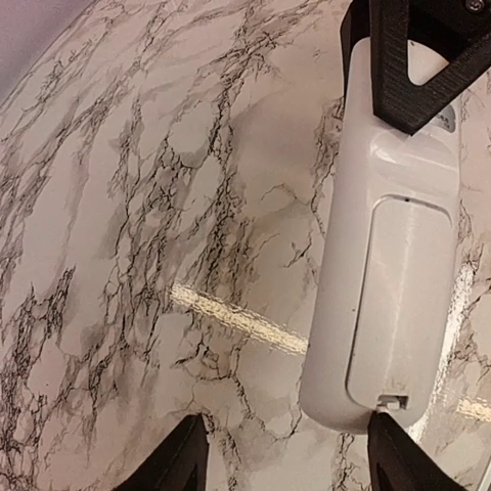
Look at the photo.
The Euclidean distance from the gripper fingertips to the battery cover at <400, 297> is 5cm.
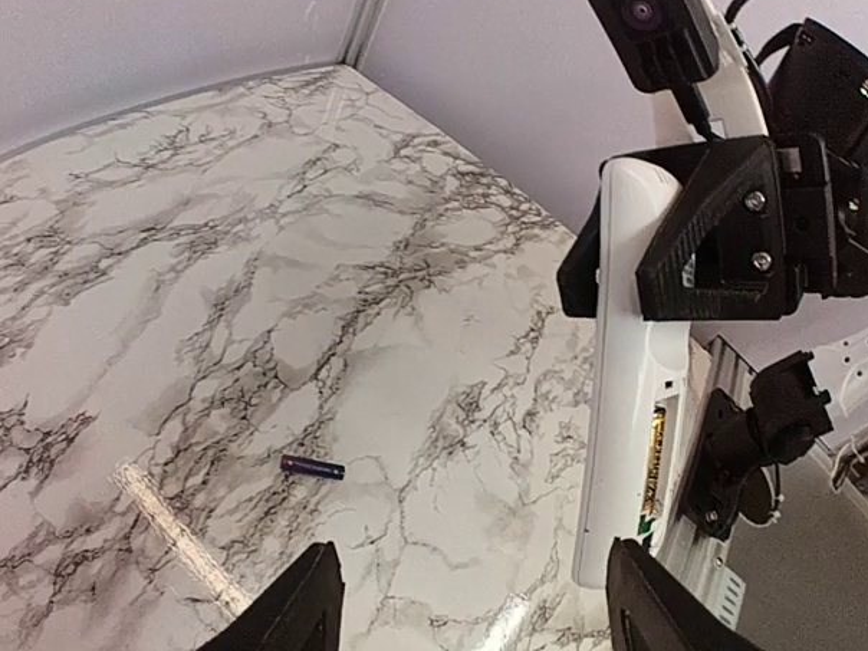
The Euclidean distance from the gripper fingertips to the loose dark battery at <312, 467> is 23cm.
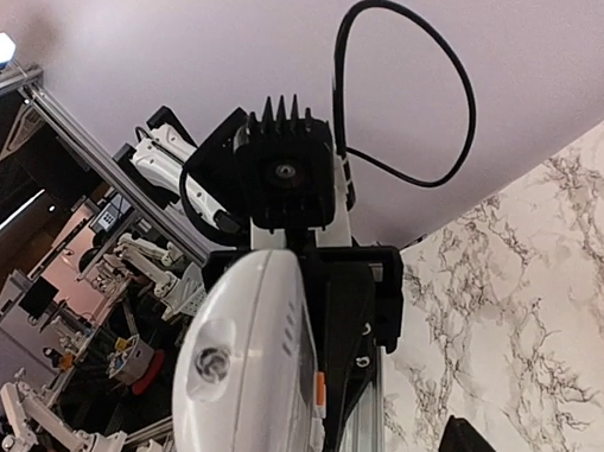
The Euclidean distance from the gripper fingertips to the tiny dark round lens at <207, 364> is 5cm.
